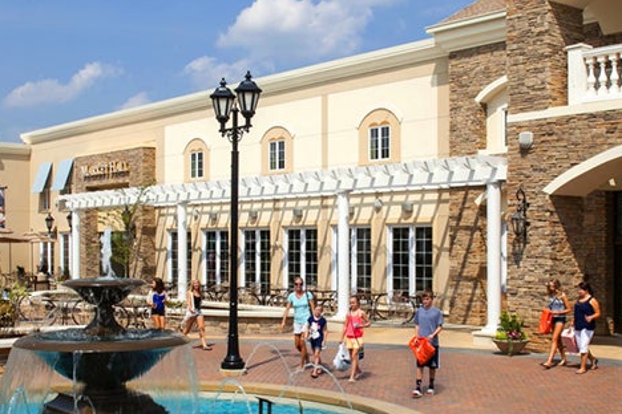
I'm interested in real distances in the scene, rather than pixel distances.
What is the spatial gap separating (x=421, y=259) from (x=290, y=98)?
8762 mm

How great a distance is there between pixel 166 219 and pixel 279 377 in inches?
857

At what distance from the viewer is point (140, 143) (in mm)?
39668

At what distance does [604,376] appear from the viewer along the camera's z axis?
1617cm

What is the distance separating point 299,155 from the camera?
104 ft

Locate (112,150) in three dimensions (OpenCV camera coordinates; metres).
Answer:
(-8.97, -2.57, 41.23)

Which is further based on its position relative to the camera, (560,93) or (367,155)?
(367,155)

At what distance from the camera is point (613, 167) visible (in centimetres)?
1833

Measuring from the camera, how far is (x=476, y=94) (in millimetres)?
25245

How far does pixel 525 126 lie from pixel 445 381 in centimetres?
648

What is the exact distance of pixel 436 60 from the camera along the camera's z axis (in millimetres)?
26740

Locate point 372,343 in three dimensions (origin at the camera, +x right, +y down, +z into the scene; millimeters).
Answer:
(1407, 3077, 21072)

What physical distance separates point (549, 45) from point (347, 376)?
832 cm

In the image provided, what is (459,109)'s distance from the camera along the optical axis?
25.7 metres

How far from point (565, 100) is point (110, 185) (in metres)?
26.1

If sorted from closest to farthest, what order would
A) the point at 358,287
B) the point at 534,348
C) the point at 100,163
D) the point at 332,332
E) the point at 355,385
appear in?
the point at 355,385 → the point at 534,348 → the point at 332,332 → the point at 358,287 → the point at 100,163

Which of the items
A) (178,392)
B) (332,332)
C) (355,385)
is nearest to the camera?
(178,392)

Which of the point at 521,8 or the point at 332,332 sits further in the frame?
the point at 332,332

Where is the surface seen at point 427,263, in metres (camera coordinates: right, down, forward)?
(3.34, 1.60, 26.37)

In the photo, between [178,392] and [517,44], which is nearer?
[178,392]

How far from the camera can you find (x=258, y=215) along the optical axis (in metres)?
32.4

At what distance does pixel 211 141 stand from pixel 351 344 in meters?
21.9

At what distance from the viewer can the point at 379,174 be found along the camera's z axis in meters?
24.8
